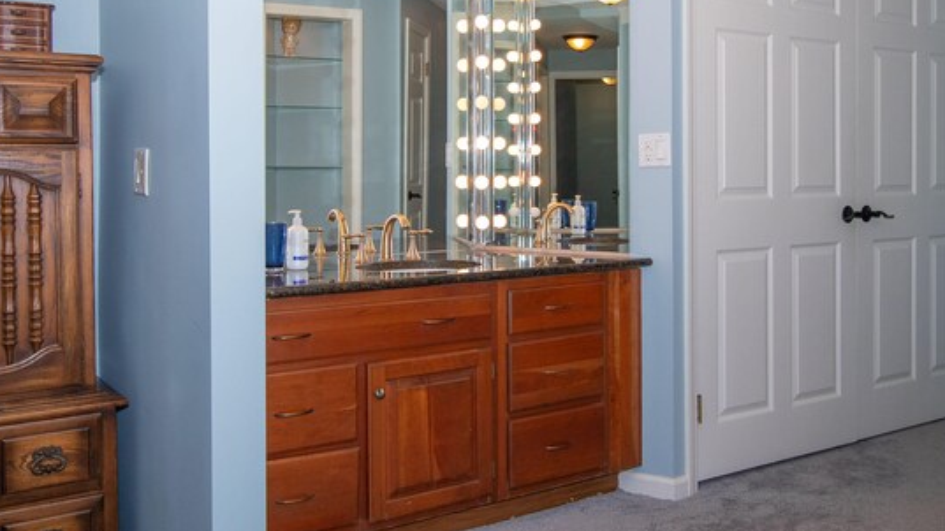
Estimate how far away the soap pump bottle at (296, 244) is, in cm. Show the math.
Edge pixels: (297, 209), (296, 271)
Actual span ≈ 17.5 cm
Span in pixels = sqrt((297 - 296)^2 + (271 - 209)^2) = 62 px
Focal length ≈ 1050 px
Depth = focal length * actual span / span in pixels = 1050 * 17.5 / 62 = 296.4 cm
